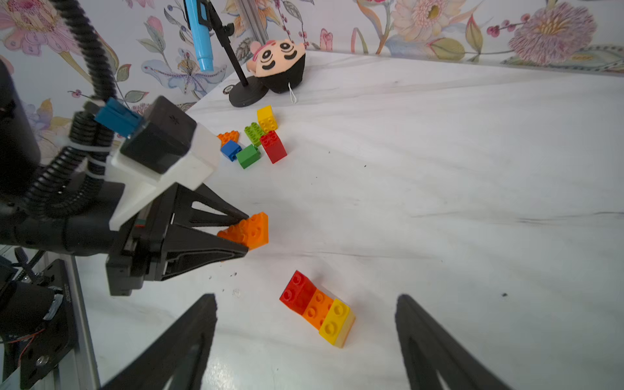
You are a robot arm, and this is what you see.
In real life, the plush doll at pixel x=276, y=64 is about 13.7 cm long.
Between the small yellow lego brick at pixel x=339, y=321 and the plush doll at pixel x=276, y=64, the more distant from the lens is the plush doll.
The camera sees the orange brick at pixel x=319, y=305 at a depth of 20.8 cm.
